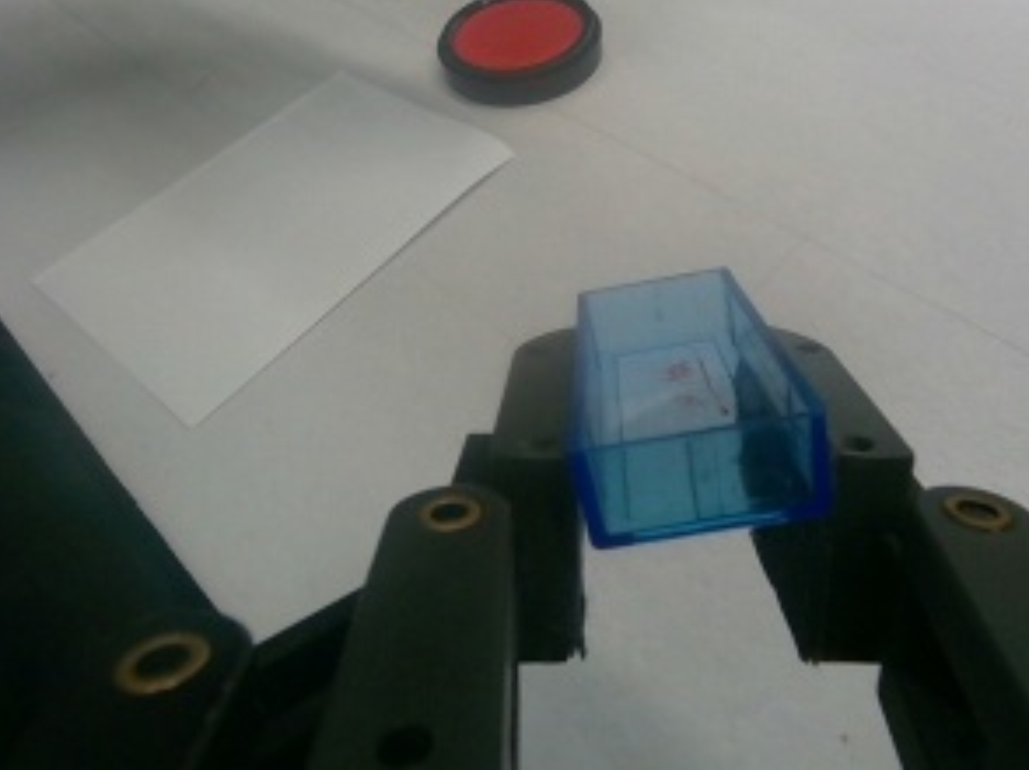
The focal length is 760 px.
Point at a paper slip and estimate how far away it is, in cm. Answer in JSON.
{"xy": [278, 236], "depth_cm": 27.4}
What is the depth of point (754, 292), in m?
0.24
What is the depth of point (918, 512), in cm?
7.1
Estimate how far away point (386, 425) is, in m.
0.22
